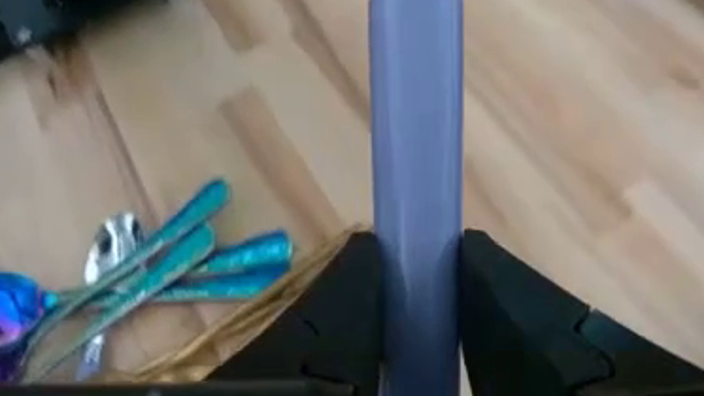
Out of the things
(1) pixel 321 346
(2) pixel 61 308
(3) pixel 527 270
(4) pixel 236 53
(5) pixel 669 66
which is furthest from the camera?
(4) pixel 236 53

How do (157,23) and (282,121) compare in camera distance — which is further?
(157,23)

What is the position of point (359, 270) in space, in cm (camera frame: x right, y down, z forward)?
(0.1, 1.0, 8.9)

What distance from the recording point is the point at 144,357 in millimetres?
330

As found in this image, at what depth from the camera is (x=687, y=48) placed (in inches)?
14.96

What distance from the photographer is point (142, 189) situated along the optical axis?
1.250 ft

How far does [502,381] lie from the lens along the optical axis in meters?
0.084

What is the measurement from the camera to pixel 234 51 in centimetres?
42.5

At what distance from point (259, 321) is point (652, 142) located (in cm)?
24.5

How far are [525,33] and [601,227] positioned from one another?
0.146 m

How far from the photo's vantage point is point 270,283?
339mm

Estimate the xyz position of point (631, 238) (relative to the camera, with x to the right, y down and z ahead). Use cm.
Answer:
(15.0, 2.2, 32.6)

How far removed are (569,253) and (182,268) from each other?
0.210m

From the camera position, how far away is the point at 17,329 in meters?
0.331

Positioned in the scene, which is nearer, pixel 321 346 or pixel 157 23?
pixel 321 346

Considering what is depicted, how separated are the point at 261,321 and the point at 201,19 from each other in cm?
23.5

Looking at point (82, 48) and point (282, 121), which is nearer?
point (282, 121)

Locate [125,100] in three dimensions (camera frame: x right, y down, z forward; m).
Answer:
(-0.154, -0.066, 0.417)

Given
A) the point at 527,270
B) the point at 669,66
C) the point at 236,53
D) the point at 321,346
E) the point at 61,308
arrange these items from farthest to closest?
the point at 236,53 > the point at 669,66 > the point at 61,308 > the point at 527,270 > the point at 321,346

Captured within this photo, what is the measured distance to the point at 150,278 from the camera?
344 mm

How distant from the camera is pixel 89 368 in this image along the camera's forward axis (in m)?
0.327

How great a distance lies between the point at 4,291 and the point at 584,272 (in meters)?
0.308

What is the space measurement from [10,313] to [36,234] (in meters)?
0.059
